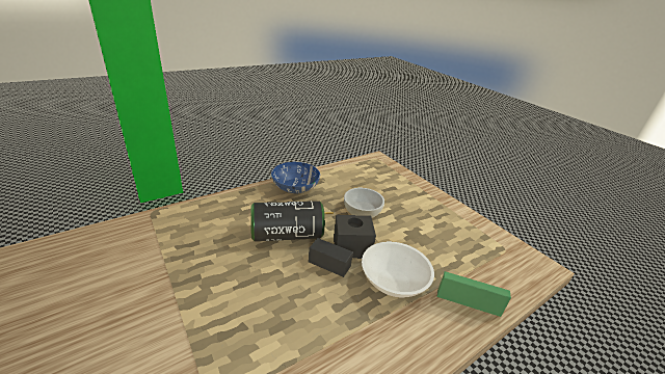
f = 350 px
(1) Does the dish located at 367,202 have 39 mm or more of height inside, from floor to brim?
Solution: Nope
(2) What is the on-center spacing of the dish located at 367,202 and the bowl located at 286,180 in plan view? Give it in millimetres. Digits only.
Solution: 156
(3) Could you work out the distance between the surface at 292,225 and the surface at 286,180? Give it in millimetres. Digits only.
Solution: 210
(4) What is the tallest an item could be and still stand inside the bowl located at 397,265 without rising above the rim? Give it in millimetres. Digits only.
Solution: 34
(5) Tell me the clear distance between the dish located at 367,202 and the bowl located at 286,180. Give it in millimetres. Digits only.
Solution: 65
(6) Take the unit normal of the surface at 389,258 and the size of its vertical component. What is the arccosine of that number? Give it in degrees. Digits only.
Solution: 49
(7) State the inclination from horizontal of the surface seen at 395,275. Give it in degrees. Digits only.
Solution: 1
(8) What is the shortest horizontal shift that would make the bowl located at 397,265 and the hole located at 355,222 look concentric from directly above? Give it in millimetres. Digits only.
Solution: 102
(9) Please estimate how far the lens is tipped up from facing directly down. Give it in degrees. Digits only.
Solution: 58
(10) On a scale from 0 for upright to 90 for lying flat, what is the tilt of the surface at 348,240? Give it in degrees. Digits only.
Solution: 1
